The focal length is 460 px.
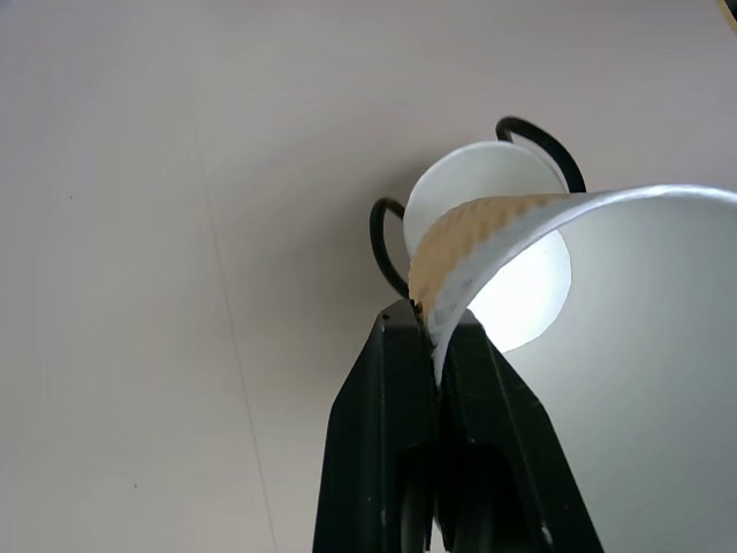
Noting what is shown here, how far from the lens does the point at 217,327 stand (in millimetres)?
367

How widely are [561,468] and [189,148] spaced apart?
418 mm

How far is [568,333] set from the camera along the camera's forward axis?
15.1 cm

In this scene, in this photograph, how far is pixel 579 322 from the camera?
149mm

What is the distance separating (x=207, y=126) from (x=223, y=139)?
0.084 ft

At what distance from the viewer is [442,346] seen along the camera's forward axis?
7.0 cm

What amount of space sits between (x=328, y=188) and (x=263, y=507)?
243mm

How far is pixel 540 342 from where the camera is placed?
0.515ft

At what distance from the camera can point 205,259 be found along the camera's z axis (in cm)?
38.0

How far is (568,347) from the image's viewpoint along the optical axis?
0.490 ft

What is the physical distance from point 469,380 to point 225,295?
0.331 m

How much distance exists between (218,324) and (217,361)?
0.030 meters

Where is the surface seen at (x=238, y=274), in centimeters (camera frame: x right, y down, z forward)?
(-10.5, -0.4, 36.4)

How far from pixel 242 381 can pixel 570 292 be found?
0.271 meters

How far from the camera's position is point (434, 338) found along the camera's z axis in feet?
0.236

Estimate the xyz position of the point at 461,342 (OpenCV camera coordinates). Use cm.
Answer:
(1.4, 1.0, 7.0)

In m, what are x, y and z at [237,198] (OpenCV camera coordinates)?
(-0.109, -0.067, 0.374)

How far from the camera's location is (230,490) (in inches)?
13.49
